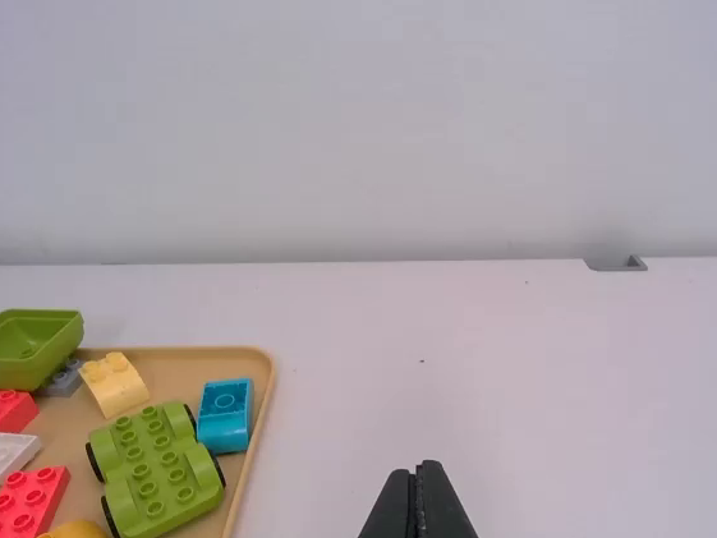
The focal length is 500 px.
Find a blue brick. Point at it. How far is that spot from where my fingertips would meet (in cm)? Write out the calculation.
Where the fingertips would meet: at (416, 492), depth ≈ 9.5 cm
Blue brick: at (225, 412), depth ≈ 33.3 cm
Forward = object depth - fingertip depth = 33.3 - 9.5 = 23.8 cm
Right of the fingertips ≈ -12.6 cm
Down from the fingertips ≈ 3.3 cm
Total distance = √(forward² + right² + down²) = √(23.8² + (-12.6)² + 3.3²) = 27.1 cm
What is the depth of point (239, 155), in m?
0.525
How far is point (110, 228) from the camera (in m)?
0.563
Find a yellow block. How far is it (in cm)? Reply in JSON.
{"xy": [114, 382], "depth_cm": 35.9}
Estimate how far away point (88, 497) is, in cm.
30.0
